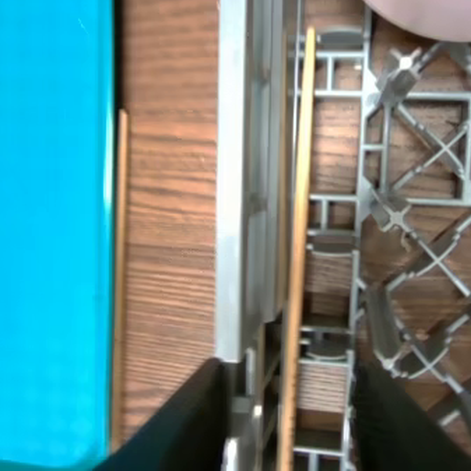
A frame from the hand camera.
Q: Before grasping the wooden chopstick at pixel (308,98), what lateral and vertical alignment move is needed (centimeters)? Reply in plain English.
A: Roughly 0.8 centimeters to the right and 3.2 centimeters up.
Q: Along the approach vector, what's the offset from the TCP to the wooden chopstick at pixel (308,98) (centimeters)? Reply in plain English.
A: About 15.5 centimeters.
